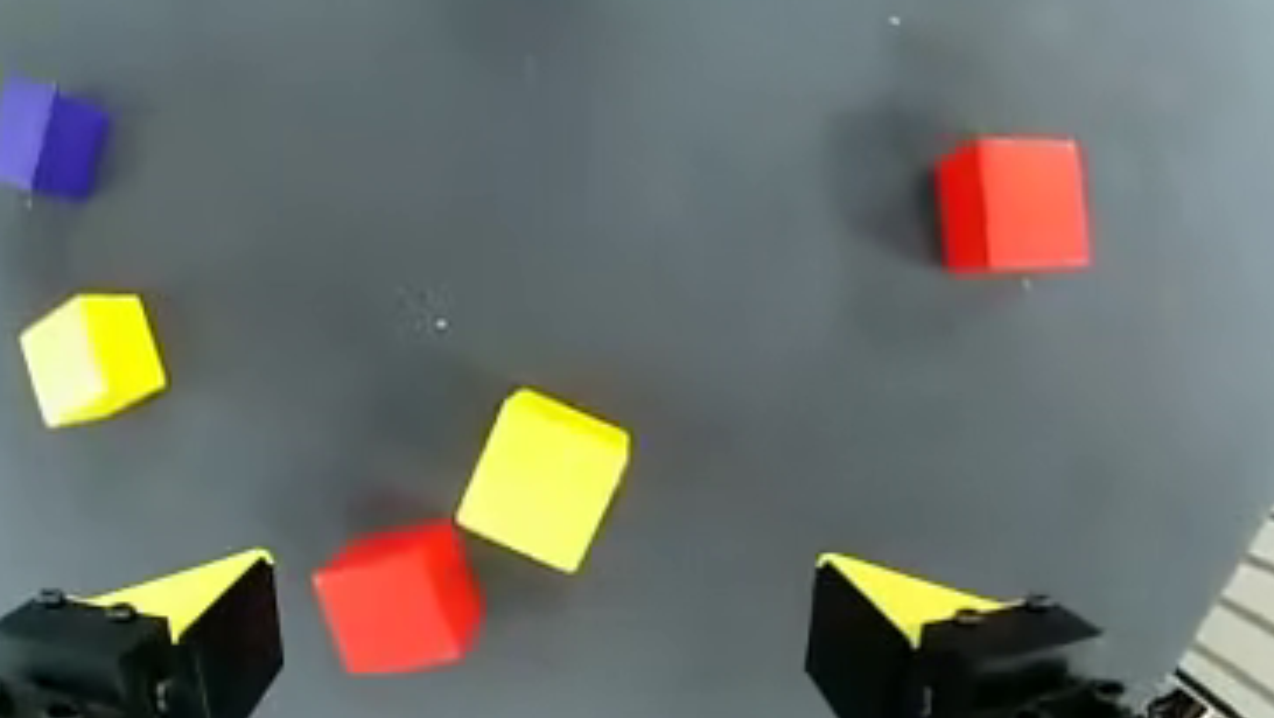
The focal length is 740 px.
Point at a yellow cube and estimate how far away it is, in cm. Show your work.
Pixel: (544, 478)
Opposite edges: (483, 452), (608, 508)
Size in pixels = √((608 - 483)² + (508 - 452)²) = 137 px
True size ≈ 3.0 cm
Distance = focal length × true size / size in pixels = 740 × 3.0 / 137 = 16.2 cm
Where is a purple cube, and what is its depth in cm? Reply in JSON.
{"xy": [43, 138], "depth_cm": 18.3}
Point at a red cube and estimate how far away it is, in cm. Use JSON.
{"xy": [397, 593], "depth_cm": 16.4}
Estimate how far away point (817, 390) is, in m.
0.180
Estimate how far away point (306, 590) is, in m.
0.199
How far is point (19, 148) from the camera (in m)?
0.184
